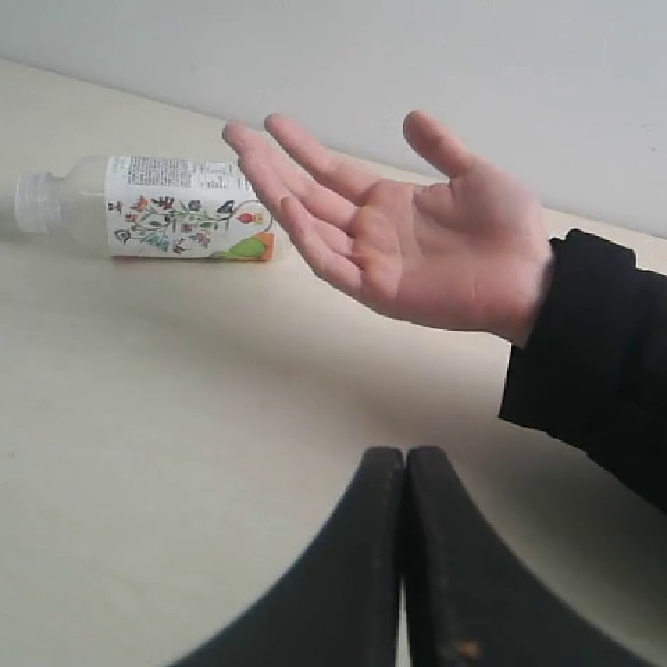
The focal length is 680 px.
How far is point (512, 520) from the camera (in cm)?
34.8
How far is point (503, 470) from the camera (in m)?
0.376
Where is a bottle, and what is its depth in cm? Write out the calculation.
Location: (122, 207)
Edges: (146, 255), (149, 157)
Apparent span = sqrt((149 - 146)**2 + (255 - 157)**2) = 98 px
Real span ~ 6.7 cm
Depth = focal length * real span / apparent span = 680 * 6.7 / 98 = 46.5 cm
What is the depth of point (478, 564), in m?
0.080
